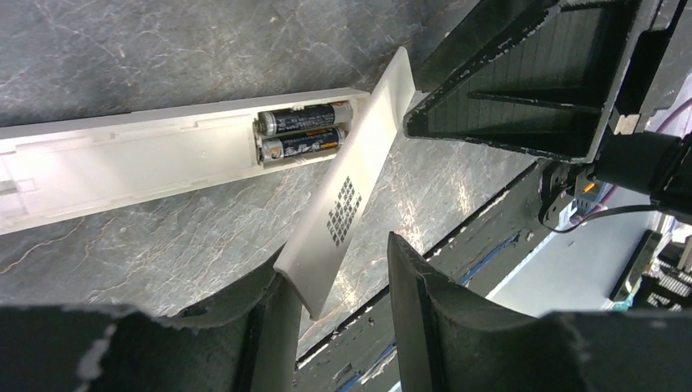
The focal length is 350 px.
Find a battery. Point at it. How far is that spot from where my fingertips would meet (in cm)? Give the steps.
Where the fingertips would meet: pixel (346, 242), depth ≈ 14.9 cm
Battery: pixel (280, 122), depth ≈ 14.7 cm
Forward = object depth − fingertip depth = 14.7 − 14.9 = -0.2 cm
Right of the fingertips ≈ -2.8 cm
Down from the fingertips ≈ -5.1 cm
Total distance = √(forward² + right² + down²) = √((-0.2)² + (-2.8)² + (-5.1)²) = 5.8 cm
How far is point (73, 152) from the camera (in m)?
0.11
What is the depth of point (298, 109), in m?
0.15
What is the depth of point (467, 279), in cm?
33.3
